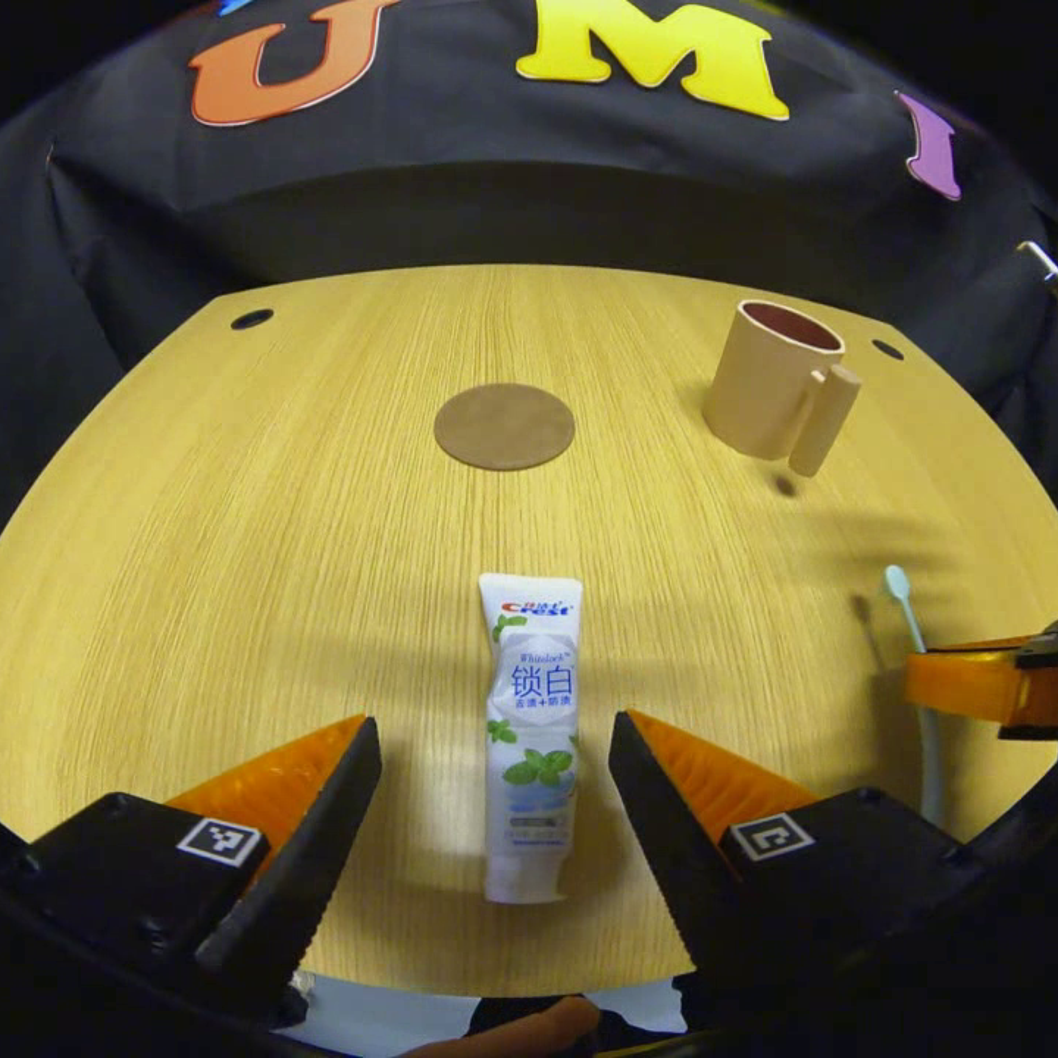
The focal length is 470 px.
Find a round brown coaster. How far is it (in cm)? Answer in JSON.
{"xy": [507, 423], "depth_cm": 25.8}
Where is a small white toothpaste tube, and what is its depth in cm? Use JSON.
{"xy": [534, 604], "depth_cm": 18.6}
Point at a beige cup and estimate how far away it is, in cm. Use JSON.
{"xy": [781, 394], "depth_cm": 20.3}
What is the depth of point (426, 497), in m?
0.229
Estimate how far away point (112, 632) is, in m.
0.177
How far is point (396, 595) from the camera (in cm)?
19.8
